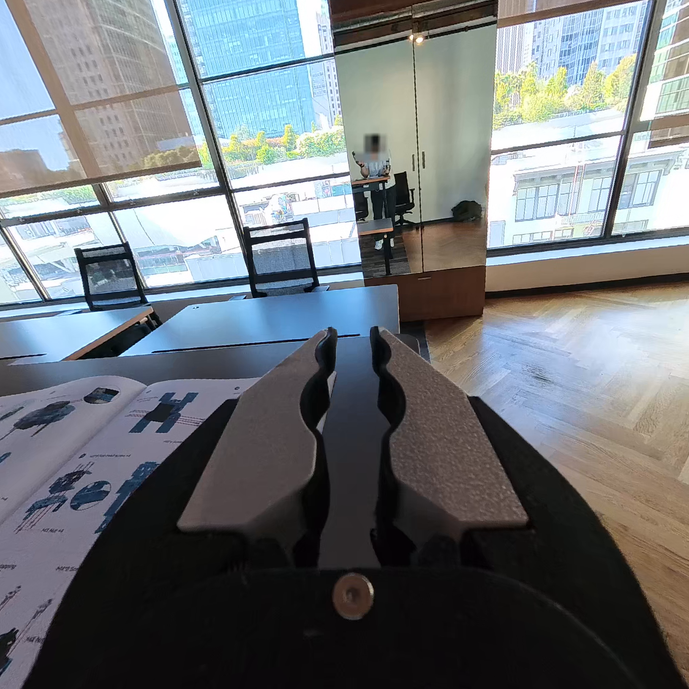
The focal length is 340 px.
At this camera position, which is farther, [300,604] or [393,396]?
[393,396]

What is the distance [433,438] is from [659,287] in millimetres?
3849

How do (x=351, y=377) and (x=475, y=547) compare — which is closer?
(x=475, y=547)

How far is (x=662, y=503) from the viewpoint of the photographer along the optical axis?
3.835 ft

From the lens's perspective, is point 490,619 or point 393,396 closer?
point 490,619

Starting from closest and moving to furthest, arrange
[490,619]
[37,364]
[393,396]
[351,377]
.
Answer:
[490,619]
[393,396]
[351,377]
[37,364]

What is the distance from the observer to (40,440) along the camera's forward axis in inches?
11.69

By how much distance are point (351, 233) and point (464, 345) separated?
1.61 m

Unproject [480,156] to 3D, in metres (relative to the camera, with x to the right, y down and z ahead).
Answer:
(0.921, -1.241, 2.289)

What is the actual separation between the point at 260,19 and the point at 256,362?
3.34m

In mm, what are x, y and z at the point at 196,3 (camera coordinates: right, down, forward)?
(-1065, -2478, 2667)

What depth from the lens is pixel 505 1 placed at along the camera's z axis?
7.753 feet

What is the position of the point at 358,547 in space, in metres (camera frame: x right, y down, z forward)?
(0.008, 0.111, 0.180)

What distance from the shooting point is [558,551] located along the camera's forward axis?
5.6cm

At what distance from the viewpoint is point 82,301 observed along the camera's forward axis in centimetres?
392.4

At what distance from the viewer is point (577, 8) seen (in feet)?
7.60

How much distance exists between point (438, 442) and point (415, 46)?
272.6 centimetres

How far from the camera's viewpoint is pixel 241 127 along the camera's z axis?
301.0 cm

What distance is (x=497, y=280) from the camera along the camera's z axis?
9.887ft

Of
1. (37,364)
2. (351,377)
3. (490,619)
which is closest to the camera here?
(490,619)

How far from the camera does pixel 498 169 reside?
2905mm

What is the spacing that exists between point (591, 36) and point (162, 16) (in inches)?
123.72

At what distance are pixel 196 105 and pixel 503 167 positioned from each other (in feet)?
8.57
